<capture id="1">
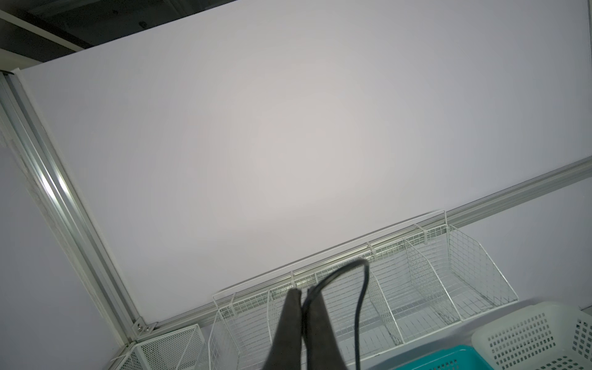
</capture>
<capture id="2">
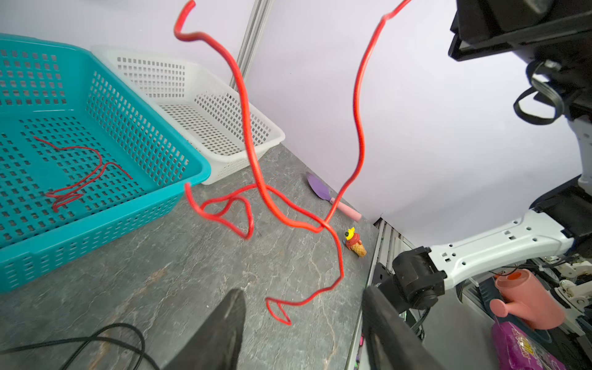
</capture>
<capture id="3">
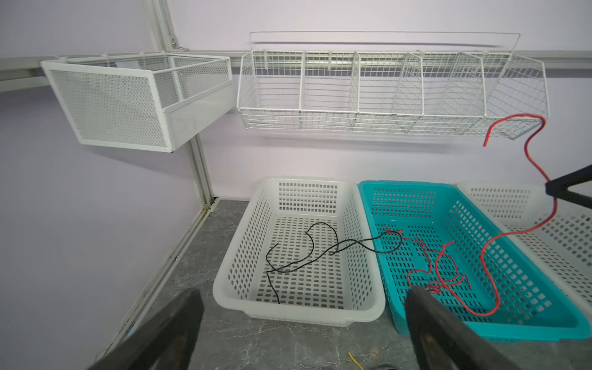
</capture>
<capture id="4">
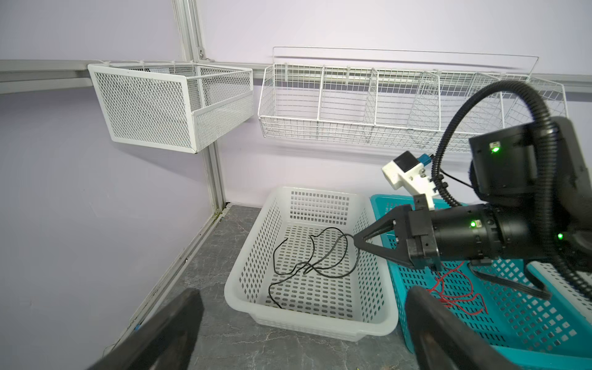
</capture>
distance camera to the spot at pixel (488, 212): 21.3 centimetres
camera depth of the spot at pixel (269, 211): 51.1 centimetres
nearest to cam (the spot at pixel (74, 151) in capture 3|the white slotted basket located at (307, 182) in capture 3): the spot at pixel (74, 151) in capture 3
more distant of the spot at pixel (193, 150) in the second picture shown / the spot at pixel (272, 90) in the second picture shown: the spot at pixel (272, 90) in the second picture shown
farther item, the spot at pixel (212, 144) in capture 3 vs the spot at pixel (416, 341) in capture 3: the spot at pixel (212, 144) in capture 3
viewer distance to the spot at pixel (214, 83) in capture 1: 42.0 centimetres
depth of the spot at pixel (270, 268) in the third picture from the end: 38.4 centimetres
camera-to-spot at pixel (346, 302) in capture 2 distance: 41.5 centimetres
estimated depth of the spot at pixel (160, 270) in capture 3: 51.1 centimetres
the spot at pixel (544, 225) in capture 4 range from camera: 17.6 centimetres
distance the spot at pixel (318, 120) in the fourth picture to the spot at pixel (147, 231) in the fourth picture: 41.8 centimetres
